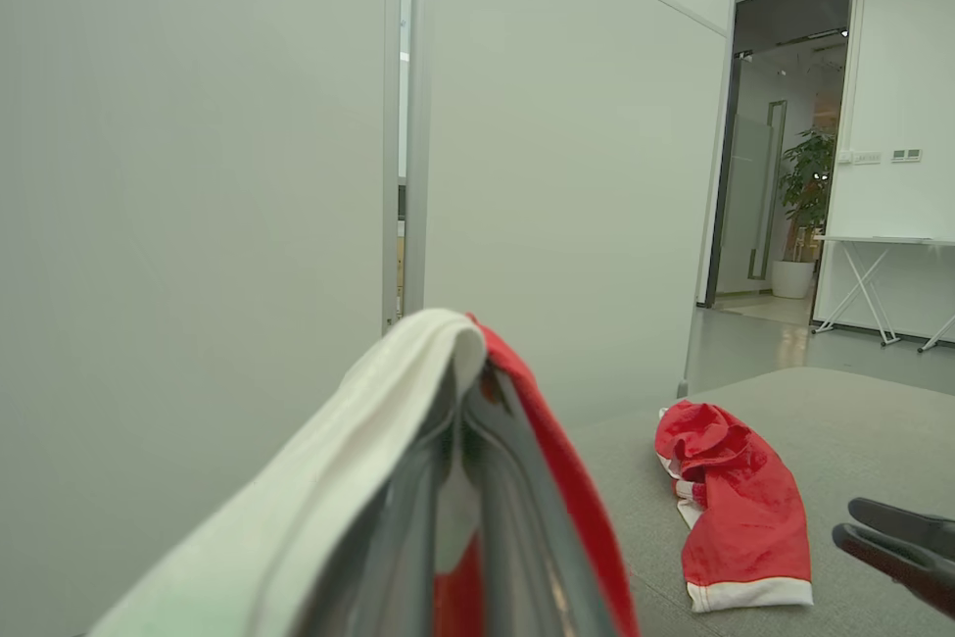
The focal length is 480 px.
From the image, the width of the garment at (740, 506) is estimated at 13 cm.
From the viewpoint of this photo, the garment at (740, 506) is 49 cm away.
